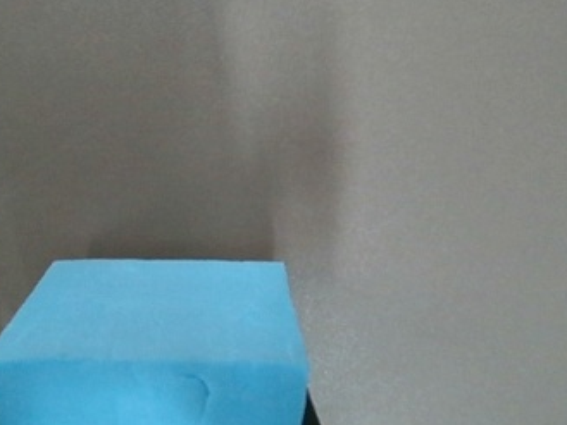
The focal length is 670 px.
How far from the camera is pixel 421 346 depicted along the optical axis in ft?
0.658

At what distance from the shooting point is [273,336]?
13.1 centimetres

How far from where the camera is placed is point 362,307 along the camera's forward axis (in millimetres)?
195

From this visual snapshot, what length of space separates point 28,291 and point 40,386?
0.227 feet

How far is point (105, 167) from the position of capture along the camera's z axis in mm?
175

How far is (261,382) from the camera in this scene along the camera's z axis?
0.399ft

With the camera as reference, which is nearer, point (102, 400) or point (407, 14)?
point (102, 400)

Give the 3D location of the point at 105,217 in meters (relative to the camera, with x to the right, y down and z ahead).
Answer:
(-0.048, 0.001, 0.178)

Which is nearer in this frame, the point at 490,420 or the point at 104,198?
the point at 104,198

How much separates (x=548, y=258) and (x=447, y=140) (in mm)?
47

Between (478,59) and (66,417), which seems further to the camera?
(478,59)

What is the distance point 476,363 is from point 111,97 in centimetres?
13.0

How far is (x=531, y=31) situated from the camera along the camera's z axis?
18.3 centimetres

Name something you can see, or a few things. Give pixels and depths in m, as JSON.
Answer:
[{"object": "light blue block", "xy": [149, 406], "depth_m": 0.120}]

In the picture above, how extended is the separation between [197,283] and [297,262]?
41 millimetres

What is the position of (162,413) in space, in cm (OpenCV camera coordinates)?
(-2.2, 3.7, 12.1)

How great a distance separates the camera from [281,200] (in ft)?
0.603

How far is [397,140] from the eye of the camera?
0.185 metres
